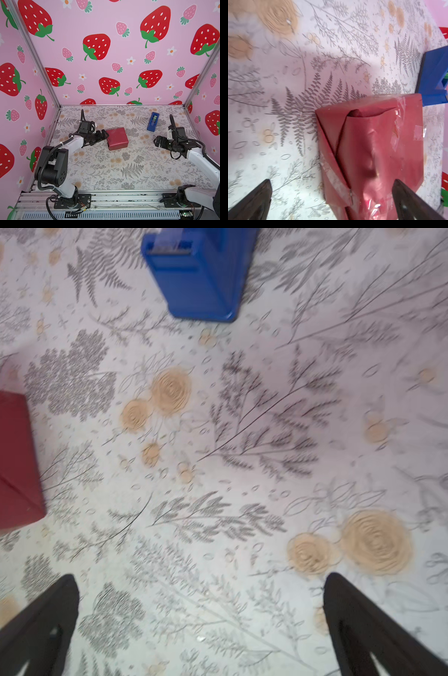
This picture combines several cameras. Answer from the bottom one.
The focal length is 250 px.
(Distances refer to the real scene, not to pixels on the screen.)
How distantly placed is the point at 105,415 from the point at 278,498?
17.6cm

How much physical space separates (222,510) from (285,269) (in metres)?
0.182

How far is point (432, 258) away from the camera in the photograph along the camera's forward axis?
0.172 meters

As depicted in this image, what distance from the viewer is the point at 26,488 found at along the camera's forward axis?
235 millimetres

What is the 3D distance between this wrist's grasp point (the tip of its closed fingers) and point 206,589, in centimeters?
11.8

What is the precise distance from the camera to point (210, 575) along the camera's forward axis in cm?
19.9

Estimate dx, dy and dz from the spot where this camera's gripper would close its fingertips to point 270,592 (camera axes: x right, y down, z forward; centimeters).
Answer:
(4.3, 4.6, 9.2)

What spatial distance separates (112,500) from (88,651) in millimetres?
133

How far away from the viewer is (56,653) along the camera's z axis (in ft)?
0.257

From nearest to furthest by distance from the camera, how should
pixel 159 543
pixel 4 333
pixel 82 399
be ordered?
pixel 159 543
pixel 82 399
pixel 4 333

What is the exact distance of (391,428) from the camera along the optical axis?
0.569 feet

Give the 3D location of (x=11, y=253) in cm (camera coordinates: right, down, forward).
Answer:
(-26.9, -23.6, 28.8)

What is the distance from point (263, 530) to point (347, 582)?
10.2 cm

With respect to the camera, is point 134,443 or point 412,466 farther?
point 134,443

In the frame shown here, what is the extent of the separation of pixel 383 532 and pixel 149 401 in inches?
7.80

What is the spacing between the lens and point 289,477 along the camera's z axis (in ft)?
0.616

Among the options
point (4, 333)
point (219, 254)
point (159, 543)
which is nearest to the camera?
point (219, 254)

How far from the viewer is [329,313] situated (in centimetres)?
18.7

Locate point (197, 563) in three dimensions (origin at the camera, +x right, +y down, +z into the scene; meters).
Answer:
(-0.022, 0.084, 0.203)

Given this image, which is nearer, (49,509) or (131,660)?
(131,660)

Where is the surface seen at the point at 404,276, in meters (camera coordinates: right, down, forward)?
(0.119, -0.109, 0.176)

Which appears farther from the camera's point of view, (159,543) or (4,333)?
(4,333)

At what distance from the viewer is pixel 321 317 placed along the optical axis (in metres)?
0.188

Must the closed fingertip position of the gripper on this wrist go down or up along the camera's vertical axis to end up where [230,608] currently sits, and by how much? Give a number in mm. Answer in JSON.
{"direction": "down", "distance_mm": 62}

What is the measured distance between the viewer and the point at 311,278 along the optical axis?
191 millimetres

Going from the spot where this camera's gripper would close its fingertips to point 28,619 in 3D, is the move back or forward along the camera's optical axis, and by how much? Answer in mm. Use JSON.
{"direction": "back", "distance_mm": 28}

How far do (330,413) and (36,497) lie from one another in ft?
0.926
